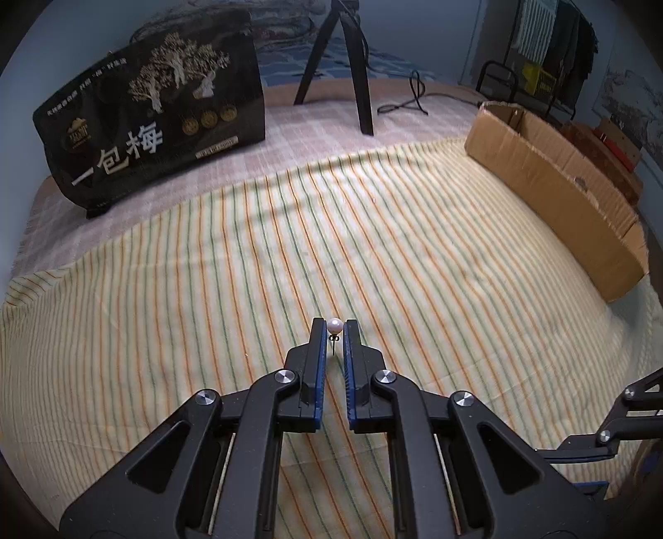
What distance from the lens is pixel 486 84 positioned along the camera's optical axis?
1.544 m

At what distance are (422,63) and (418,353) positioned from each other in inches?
80.25

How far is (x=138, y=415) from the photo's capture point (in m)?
0.095

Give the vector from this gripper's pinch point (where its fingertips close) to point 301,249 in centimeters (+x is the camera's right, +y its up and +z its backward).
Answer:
(-2.0, 4.2, -3.5)

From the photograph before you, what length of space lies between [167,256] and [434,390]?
191 millimetres

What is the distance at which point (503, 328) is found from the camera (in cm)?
13.7

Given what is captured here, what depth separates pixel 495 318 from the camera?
0.463 feet

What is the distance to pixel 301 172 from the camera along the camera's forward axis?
207 millimetres

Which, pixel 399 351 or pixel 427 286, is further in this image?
pixel 427 286

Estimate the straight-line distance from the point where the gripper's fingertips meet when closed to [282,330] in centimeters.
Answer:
2.7

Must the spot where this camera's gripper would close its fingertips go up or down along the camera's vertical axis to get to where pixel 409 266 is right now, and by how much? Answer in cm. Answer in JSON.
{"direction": "up", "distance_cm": 3.1}

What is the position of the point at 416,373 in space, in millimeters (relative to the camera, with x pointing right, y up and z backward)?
(46, -60, -123)

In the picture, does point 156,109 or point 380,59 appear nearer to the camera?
point 156,109

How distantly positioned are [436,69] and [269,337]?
2157 millimetres

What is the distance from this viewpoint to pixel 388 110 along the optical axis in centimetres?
31.0

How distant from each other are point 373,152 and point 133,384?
260 millimetres

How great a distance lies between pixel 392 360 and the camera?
127 millimetres

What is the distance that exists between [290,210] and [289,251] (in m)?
0.037

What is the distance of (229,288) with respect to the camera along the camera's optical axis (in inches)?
5.78

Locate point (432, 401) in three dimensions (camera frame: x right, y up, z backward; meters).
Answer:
(0.032, -0.045, -0.069)

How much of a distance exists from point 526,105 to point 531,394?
9.135 ft

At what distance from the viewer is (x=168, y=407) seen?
102mm

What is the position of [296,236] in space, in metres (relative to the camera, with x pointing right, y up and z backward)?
(-0.024, 0.016, -0.171)

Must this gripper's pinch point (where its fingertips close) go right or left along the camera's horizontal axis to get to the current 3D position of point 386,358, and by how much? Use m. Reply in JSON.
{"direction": "right", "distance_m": 0.030}

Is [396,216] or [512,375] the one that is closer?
[512,375]

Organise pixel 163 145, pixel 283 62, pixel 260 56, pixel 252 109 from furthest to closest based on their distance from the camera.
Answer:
pixel 260 56 → pixel 283 62 → pixel 252 109 → pixel 163 145

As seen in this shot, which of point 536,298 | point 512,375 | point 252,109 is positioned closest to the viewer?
point 512,375
